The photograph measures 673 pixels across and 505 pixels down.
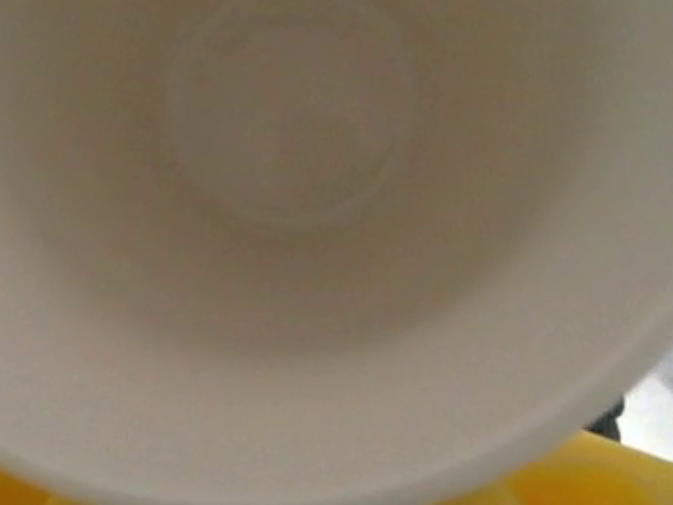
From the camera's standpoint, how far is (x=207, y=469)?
51 mm

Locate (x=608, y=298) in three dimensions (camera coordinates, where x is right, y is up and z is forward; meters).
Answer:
(0.019, -0.003, 0.056)

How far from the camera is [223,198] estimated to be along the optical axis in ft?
0.413

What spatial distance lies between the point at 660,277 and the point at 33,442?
0.044 metres

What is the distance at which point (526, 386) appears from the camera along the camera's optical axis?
2.11 inches

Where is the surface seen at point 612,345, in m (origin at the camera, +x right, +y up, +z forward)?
(0.018, -0.006, 0.052)

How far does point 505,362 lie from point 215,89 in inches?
3.26

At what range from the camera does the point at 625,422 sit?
0.724 m

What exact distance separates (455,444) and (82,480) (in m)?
0.024

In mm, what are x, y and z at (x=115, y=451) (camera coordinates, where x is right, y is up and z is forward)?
(-15, -13, 52)

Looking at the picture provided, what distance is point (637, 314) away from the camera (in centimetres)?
5.3

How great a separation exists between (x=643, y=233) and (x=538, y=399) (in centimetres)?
1.6

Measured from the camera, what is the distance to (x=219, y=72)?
12.4 cm

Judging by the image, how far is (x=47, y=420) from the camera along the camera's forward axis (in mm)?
53

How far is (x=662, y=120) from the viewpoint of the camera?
0.205 feet

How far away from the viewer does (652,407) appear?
2.378 ft
